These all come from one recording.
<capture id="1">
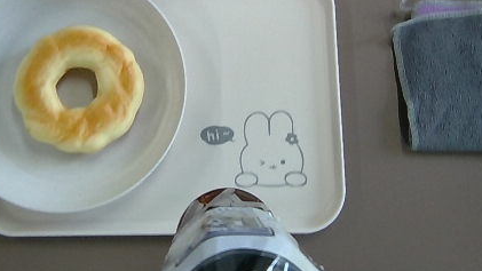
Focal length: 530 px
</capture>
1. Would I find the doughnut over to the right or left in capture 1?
left
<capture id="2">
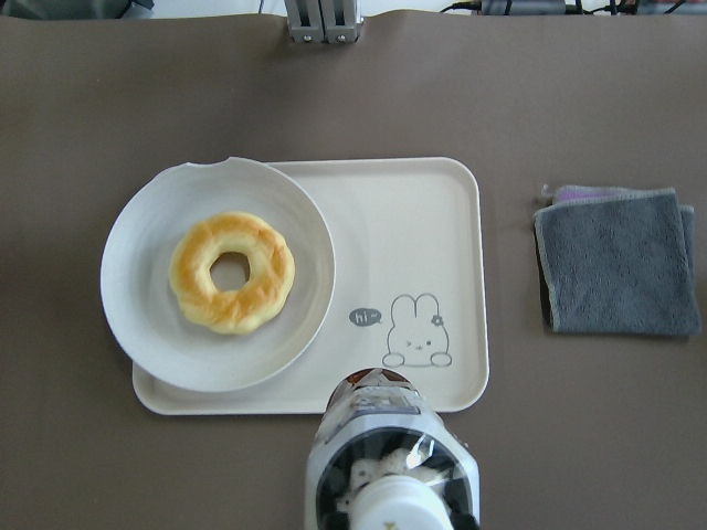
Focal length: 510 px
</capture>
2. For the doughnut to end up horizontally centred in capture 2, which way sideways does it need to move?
right
